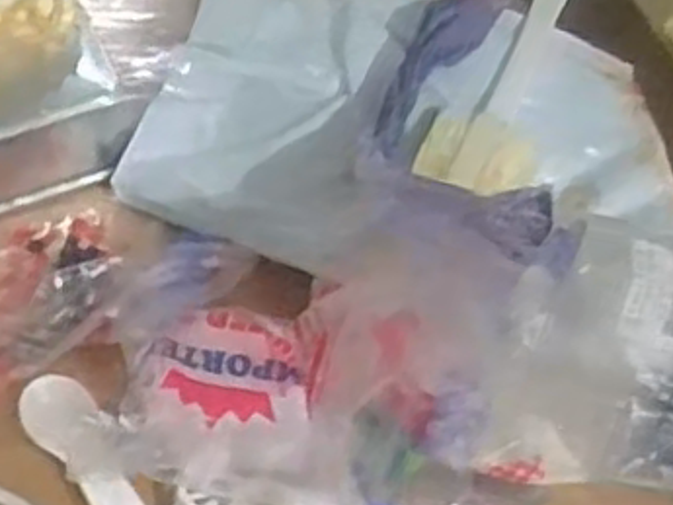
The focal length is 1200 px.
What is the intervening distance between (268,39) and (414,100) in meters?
0.081

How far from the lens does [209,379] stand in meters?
0.443

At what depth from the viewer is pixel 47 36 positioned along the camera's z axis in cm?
55.2

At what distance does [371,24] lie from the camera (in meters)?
0.558

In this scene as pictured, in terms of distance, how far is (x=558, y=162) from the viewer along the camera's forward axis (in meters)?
0.553

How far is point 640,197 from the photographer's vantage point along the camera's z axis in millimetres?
551

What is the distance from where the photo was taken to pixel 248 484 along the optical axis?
18.55 inches

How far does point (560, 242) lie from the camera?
427 mm

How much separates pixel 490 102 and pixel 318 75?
0.081m

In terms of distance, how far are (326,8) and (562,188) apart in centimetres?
13.8

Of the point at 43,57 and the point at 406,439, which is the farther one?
the point at 43,57

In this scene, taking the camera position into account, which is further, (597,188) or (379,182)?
(597,188)

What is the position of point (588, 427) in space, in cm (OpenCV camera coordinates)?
(9.5, 6.7, 45.9)

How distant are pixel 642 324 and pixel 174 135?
23.2cm

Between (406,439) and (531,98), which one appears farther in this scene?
(531,98)

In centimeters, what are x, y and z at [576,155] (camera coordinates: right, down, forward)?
(10.9, -4.4, 55.2)

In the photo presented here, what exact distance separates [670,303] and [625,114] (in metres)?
0.131

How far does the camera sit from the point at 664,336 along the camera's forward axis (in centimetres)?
46.3

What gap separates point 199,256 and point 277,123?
7.6 centimetres

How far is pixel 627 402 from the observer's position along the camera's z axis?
46.0cm

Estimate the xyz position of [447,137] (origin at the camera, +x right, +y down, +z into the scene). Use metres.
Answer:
(0.048, -0.050, 0.528)
